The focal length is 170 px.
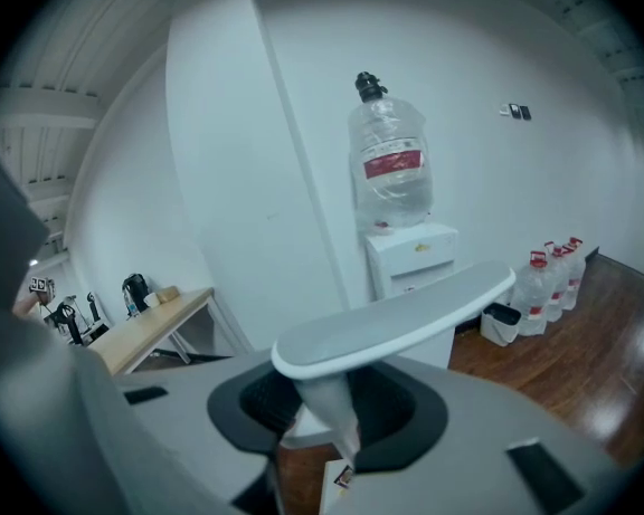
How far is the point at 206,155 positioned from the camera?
525 mm

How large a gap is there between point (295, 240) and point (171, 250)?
106.2cm

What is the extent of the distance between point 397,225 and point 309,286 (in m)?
0.403

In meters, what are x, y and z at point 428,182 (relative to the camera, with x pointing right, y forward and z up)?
(0.363, 0.484, 0.256)

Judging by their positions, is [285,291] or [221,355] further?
[221,355]

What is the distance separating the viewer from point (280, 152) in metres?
0.503

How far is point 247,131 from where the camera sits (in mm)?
485

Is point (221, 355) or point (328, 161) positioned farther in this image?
point (221, 355)

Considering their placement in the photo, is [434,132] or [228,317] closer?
[434,132]

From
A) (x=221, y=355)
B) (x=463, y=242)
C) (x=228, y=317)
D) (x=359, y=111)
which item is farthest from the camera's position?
(x=221, y=355)

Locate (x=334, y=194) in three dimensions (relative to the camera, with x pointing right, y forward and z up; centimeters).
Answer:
(5.9, 75.2, 29.2)

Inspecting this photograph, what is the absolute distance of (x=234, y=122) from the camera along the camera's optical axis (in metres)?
0.476

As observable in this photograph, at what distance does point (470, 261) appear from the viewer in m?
0.762

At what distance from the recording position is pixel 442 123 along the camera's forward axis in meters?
0.569

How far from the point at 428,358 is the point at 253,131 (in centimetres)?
119.6

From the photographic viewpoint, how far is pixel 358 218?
0.699 metres

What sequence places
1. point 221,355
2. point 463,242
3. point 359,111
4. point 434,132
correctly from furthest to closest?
point 221,355 → point 463,242 → point 434,132 → point 359,111

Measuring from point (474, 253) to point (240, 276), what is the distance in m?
1.204

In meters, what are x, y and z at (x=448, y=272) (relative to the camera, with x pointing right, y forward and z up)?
(0.457, 0.517, -0.054)

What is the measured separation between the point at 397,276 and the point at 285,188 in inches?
19.10

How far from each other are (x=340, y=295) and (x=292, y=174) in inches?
19.46

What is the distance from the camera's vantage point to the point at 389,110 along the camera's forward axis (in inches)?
15.98

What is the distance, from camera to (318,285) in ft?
2.106
